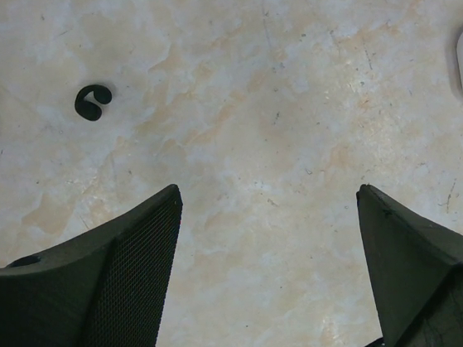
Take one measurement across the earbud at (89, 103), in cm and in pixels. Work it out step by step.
True size ≈ 2.6 cm
Opposite edges: (81, 116), (102, 85)
Size in the image = sqrt((102 - 81)^2 + (116 - 85)^2) = 37 px
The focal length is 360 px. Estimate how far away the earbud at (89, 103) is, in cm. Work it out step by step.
Distance = focal length * true size / size in the image = 360 * 2.6 / 37 = 25.3 cm
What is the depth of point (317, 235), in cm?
30.6
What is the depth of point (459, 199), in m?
0.32
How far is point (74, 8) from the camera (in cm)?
25.0
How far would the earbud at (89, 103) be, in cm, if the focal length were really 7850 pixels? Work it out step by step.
Distance = focal length * true size / size in the image = 7850 * 2.6 / 37 = 551.6 cm
